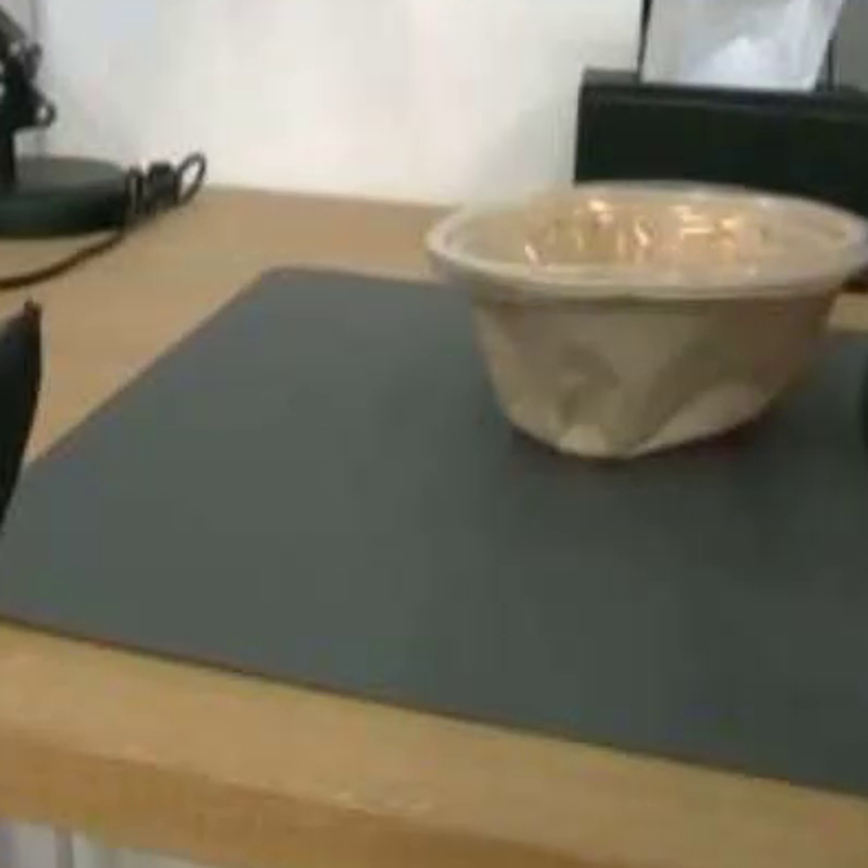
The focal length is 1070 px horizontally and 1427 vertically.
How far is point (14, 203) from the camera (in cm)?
75.5
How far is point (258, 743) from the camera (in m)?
0.291
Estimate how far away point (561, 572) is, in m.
0.366
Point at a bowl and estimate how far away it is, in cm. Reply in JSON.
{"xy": [653, 308], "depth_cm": 40.0}
